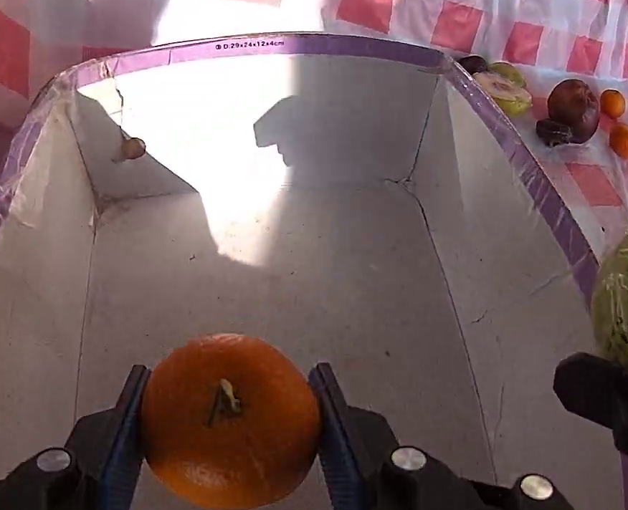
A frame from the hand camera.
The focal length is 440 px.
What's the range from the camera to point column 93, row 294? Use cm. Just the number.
26.1
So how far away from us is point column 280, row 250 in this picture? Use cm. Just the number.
29.5
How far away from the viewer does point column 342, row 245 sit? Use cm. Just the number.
30.2
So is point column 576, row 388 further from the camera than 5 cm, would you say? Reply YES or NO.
YES.
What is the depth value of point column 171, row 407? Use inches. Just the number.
3.4
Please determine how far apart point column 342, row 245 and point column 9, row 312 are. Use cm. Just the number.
21.0
